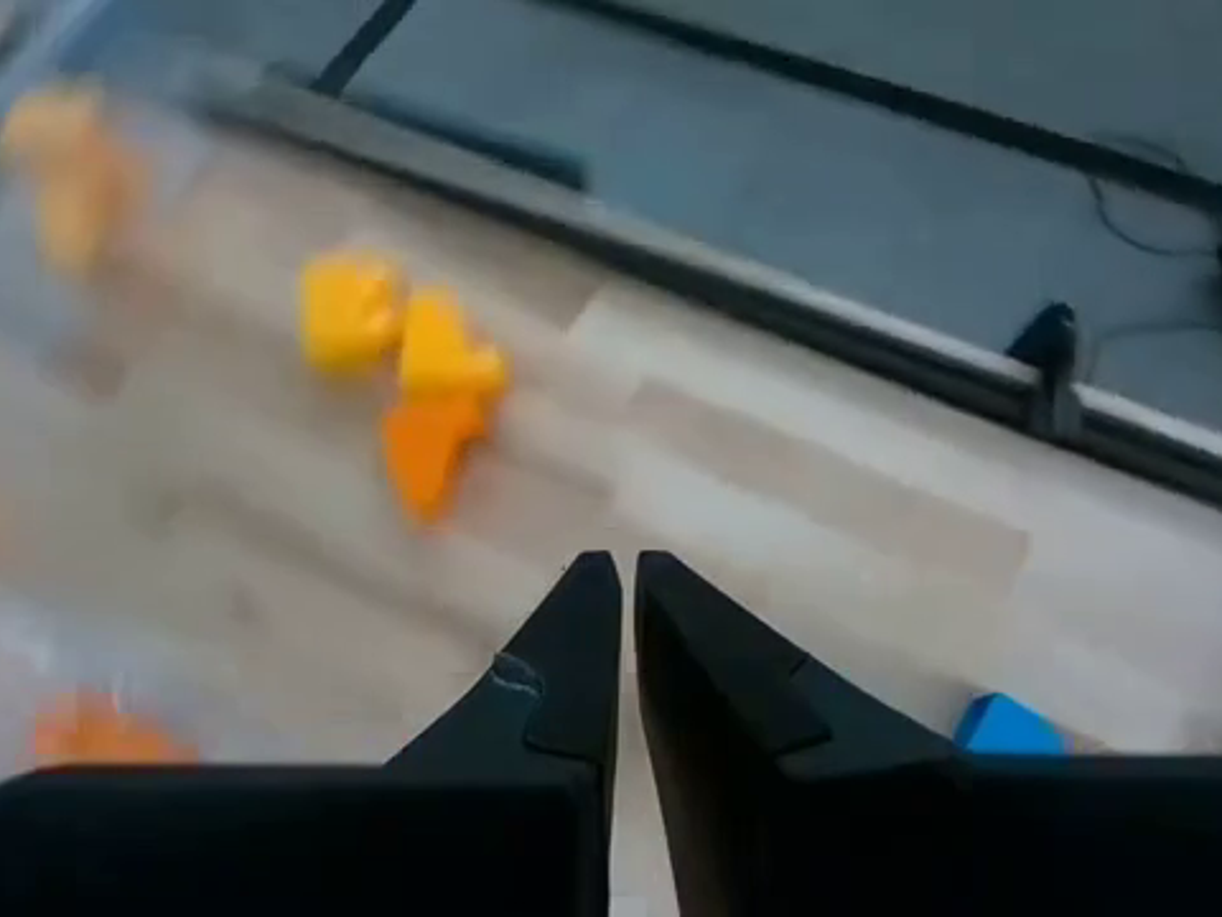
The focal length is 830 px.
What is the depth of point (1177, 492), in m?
0.428
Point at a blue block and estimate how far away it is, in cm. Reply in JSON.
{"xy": [1004, 727], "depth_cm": 36.5}
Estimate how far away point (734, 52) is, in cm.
172.9
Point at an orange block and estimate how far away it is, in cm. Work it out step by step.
Position in the image: (431, 424)
Edges: (435, 398), (435, 520)
Size in pixels = 520 - 398 = 122 px
True size ~ 6.8 cm
Distance = focal length * true size / size in pixels = 830 * 6.8 / 122 = 46.3 cm
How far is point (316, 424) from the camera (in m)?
0.499
